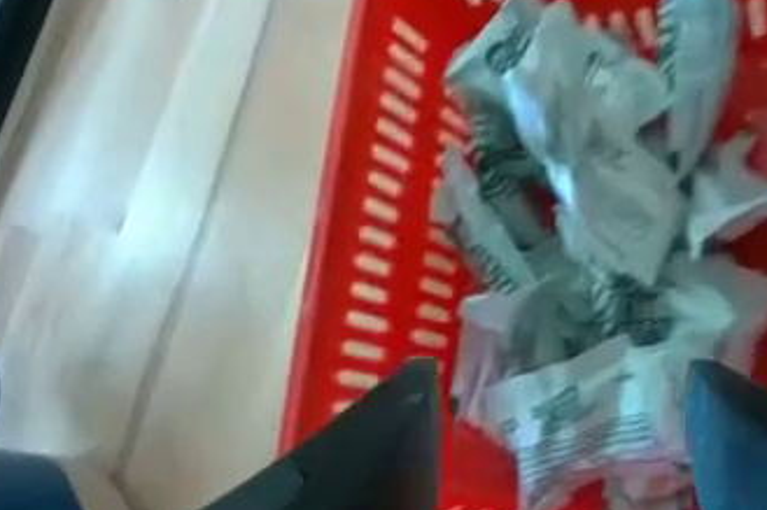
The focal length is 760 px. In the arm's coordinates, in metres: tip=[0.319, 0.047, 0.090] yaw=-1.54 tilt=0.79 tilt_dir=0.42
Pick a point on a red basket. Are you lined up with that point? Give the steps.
Red basket: at (355, 289)
Going straight down, the gripper lands at: (641, 441)
Gap right in the image ≈ -0.065 m
Gap up in the image ≈ 0.039 m
Image right, in the arm's axes = (cos(yaw), sin(yaw)) = (cos(-1.54), sin(-1.54)) = (0.031, -1.000)
Image up, in the arm's axes = (-sin(yaw), cos(yaw)) = (1.000, 0.031)
Move = gap right × image right + gap up × image up = -0.065 × (0.031, -1.000) + 0.039 × (1.000, 0.031) = (0.037, 0.066) m
Goal = tip + move = (0.319, 0.047) + (0.037, 0.066) = (0.356, 0.113) m
Distance to move = √(0.037² + 0.066²) = 0.076 m
Lined up (within 0.02 m)? 0.076 ≥ 0.02, so no
